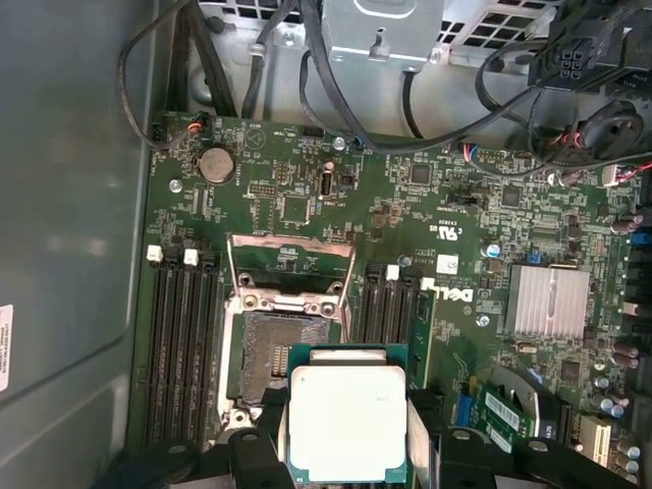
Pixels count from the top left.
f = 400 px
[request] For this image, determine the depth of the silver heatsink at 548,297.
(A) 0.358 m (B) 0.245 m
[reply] B
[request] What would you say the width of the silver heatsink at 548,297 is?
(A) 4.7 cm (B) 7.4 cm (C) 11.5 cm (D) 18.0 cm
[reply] A
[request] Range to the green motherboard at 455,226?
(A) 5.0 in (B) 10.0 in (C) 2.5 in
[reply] B
